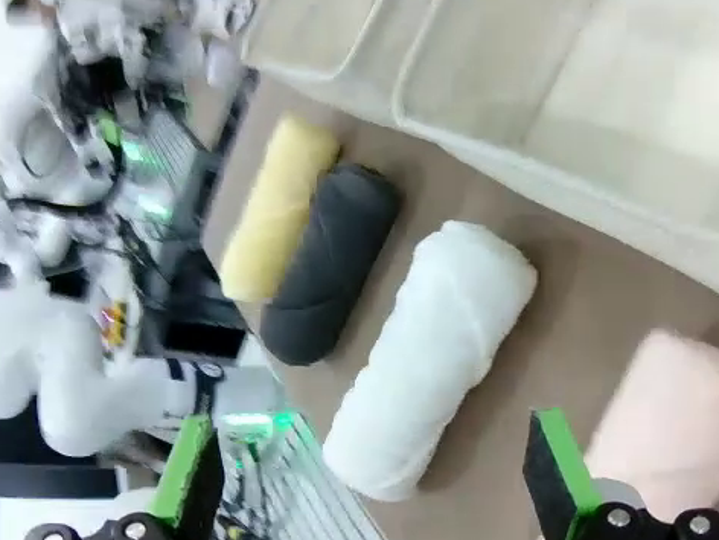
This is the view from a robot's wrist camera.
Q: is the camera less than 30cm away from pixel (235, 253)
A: no
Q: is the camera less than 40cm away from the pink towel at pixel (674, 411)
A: yes
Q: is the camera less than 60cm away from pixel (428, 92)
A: yes
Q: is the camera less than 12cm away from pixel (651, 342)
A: no
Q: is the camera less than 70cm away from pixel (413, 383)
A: yes
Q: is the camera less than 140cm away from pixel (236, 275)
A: yes
